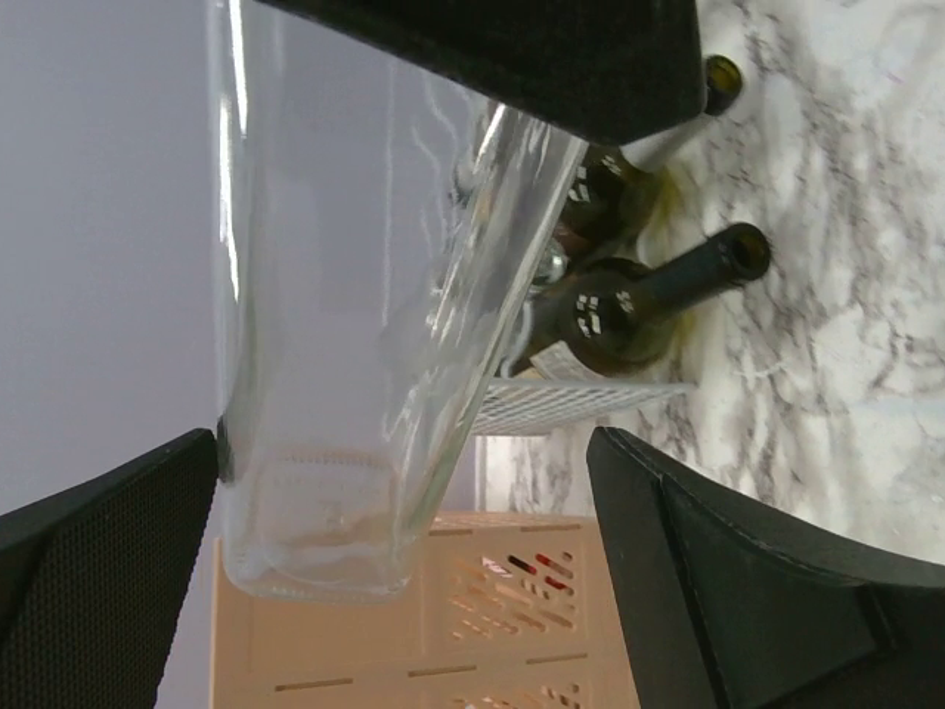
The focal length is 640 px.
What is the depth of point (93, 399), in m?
0.631
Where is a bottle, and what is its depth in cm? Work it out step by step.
Pixel: (606, 313)
Opposite edges: (628, 259), (655, 361)
Span in pixels = √((655 − 628)² + (361 − 259)²) = 106 px
Real span ≈ 6.2 cm
Depth = focal length × real span ÷ span in pixels = 640 × 6.2 ÷ 106 = 37.4 cm
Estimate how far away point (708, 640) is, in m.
0.090
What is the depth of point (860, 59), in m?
0.293
